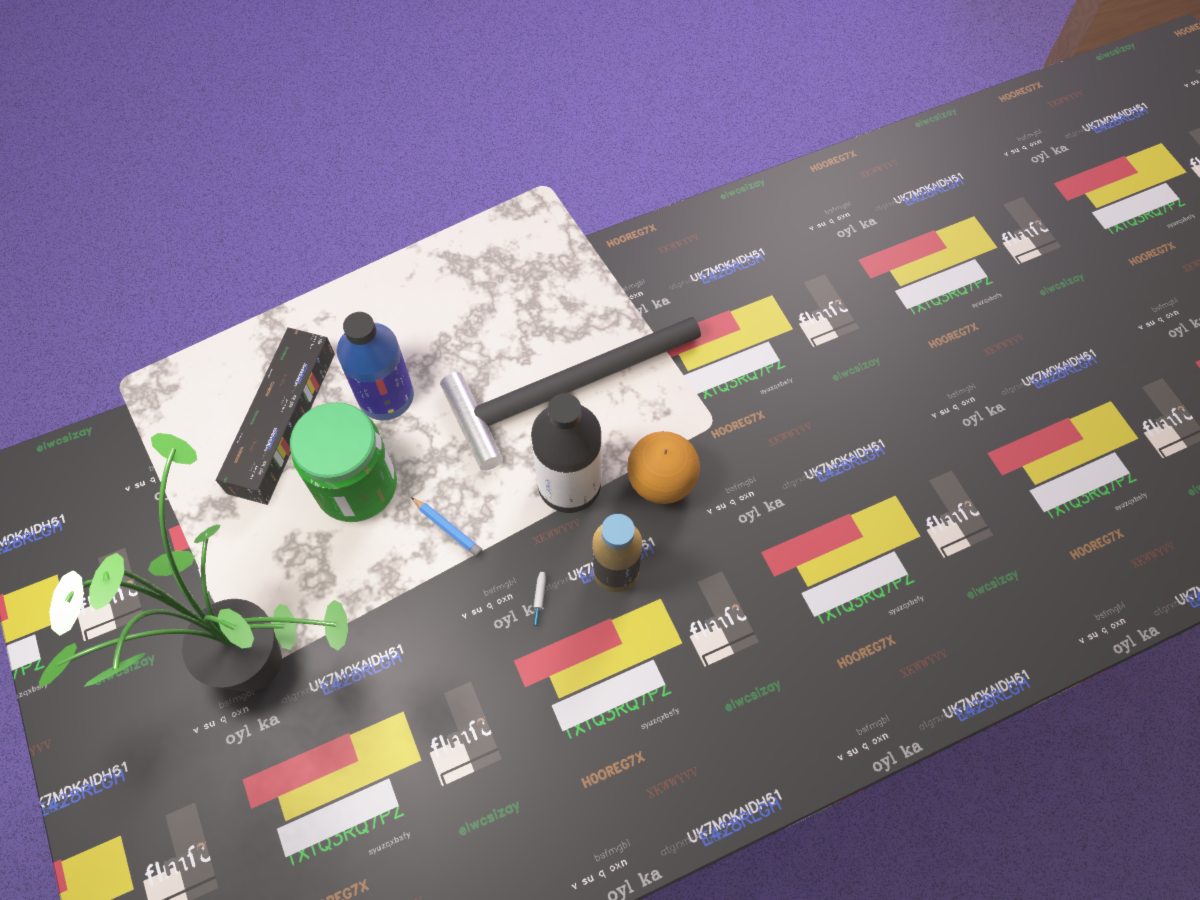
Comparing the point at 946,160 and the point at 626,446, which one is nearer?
the point at 626,446

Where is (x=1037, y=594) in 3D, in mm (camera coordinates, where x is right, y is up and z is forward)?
(438, -145, 1056)

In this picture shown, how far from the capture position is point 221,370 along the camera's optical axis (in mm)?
1162

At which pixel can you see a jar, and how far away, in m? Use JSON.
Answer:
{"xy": [343, 461], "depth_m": 0.990}

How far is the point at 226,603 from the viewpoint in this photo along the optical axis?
0.974 meters

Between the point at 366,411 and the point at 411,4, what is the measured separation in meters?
1.455

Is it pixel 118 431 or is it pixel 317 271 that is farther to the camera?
pixel 317 271

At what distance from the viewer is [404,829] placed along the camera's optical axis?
37.81 inches

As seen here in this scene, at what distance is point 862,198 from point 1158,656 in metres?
0.929

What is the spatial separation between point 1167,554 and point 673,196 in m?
1.213

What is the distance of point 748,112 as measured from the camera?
2.127 m

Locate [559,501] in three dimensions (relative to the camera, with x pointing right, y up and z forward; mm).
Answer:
(-41, -52, 1066)

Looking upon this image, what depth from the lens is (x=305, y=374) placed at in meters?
1.117

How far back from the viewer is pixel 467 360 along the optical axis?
1.168 meters

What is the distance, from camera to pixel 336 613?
0.853 meters

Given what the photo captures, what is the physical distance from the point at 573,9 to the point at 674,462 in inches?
60.59

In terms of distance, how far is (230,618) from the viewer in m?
0.829
